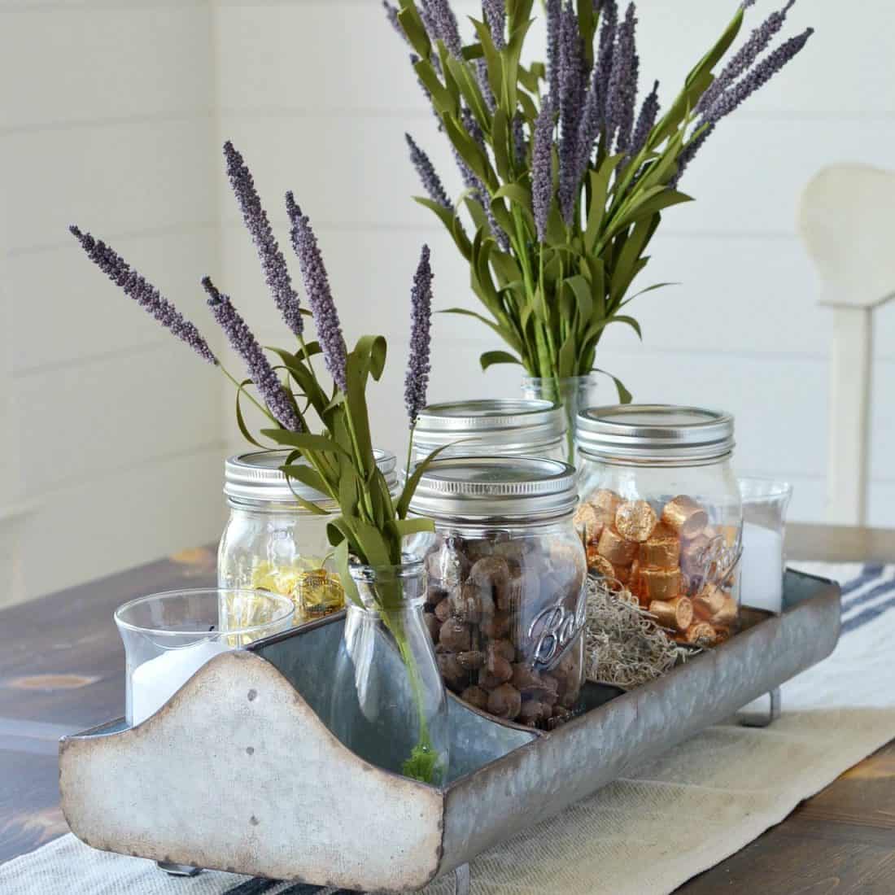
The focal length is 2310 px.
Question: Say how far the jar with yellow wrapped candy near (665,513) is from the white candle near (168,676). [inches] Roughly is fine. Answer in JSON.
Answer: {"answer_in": 12}

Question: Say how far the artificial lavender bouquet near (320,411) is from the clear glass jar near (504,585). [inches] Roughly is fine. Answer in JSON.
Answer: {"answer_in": 5}

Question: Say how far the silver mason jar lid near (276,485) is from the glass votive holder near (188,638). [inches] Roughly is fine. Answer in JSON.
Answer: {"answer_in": 4}

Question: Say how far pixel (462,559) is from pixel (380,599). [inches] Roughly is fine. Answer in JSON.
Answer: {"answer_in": 3}

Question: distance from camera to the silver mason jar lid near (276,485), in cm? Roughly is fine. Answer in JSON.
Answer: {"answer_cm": 114}

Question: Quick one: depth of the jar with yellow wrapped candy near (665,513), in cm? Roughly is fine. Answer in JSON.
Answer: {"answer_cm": 122}

